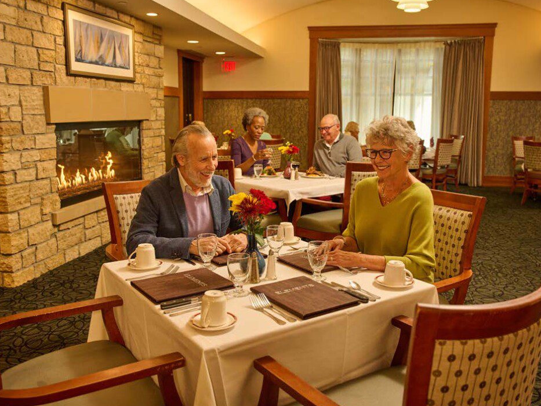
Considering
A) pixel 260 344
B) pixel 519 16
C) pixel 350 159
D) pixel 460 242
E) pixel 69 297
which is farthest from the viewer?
pixel 519 16

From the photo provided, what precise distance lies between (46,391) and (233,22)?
8.45 metres

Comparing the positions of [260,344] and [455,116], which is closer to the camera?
[260,344]

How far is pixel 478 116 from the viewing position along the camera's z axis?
30.0 ft

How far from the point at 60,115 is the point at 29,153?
0.46 m

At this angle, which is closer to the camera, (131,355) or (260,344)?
(260,344)

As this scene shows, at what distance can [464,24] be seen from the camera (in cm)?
894

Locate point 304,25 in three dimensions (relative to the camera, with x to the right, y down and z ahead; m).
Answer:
(0.66, -3.48, 9.39)

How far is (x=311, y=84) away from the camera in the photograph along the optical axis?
9.51 meters

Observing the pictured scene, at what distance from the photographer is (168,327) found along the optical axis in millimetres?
1456

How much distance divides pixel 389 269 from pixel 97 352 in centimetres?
112

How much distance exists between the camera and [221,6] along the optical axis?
7678mm

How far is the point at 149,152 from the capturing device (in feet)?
19.2

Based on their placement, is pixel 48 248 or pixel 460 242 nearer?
pixel 460 242

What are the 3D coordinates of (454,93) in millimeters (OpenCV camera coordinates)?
(3546, -2110, 9288)

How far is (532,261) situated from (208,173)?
3.69 m

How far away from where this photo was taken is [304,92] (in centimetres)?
956

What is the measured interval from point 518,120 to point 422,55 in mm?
2214

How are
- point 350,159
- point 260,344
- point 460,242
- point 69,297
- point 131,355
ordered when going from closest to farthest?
1. point 260,344
2. point 131,355
3. point 460,242
4. point 69,297
5. point 350,159

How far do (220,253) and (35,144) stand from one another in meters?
2.52

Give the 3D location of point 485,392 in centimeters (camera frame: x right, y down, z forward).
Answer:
(46, 41, 104)

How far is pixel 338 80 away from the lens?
9552mm

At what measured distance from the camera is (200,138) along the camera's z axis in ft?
7.62
